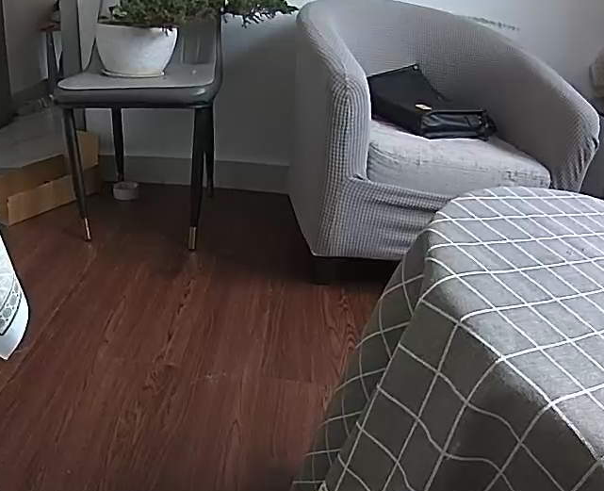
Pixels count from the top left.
I want to know how far the point at x=270, y=13 is from the camera. In m, please. Number only.
Answer:
1.54
Determine whether the point at x=388, y=13 is located at a distance greater than 2 m from the camera. Answer yes or no.
Answer:
no
Let me check the distance from the point at x=388, y=13 to the point at x=459, y=177. In m, please. Number only.
Answer:
0.64
Can you estimate how far the point at x=386, y=462 is from the point at x=270, y=13 in m? Number only.
Answer:
1.42
